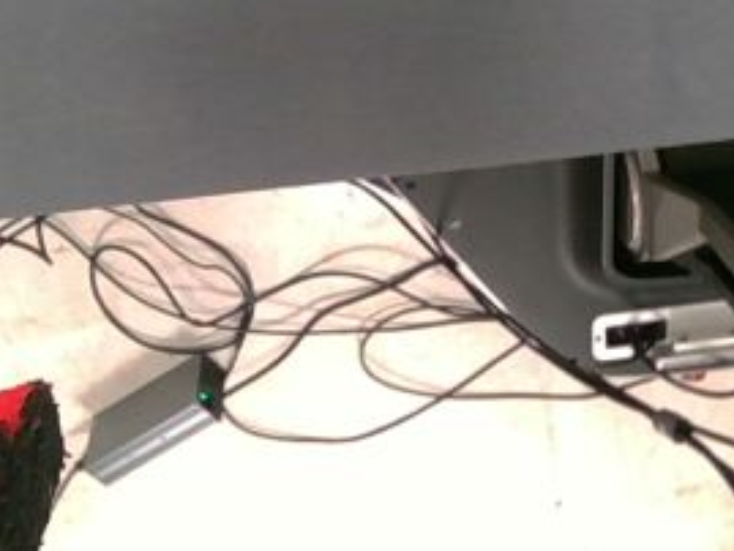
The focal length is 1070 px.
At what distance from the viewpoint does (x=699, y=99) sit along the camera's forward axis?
242mm

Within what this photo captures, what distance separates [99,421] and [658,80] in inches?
54.35

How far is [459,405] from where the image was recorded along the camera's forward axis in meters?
1.534

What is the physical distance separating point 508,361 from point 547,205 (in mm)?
564

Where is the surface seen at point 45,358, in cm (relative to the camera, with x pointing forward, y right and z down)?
(146.0, -43.9, 11.2)

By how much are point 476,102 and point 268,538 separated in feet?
5.034

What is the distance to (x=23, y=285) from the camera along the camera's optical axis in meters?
1.378

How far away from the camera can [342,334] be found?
1446 millimetres

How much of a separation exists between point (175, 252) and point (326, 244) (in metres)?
0.191

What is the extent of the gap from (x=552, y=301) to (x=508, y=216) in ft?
0.349

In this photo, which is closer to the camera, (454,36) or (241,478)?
(454,36)

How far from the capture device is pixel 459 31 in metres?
0.228

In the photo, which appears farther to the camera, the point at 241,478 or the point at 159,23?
the point at 241,478

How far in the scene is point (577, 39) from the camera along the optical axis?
230mm

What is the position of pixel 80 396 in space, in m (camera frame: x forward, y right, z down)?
(1.507, -0.402, 0.169)

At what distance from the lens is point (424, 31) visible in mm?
227

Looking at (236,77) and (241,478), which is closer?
(236,77)

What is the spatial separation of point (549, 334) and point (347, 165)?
2.675 ft

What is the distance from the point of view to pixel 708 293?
3.324ft

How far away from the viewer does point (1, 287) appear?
1.380m

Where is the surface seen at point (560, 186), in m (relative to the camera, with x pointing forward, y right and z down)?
(0.938, 0.171, -0.079)
